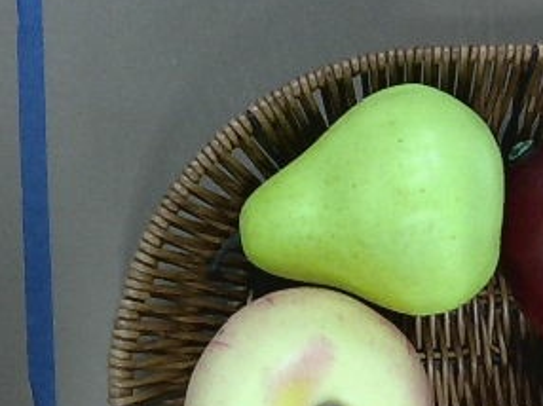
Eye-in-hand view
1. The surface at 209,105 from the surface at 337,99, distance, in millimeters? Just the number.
58
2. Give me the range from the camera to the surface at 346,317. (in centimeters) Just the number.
27.7
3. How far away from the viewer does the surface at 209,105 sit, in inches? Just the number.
13.4
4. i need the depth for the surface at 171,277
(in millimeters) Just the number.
309
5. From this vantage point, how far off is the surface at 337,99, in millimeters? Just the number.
307
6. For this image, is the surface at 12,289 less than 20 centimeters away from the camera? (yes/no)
No
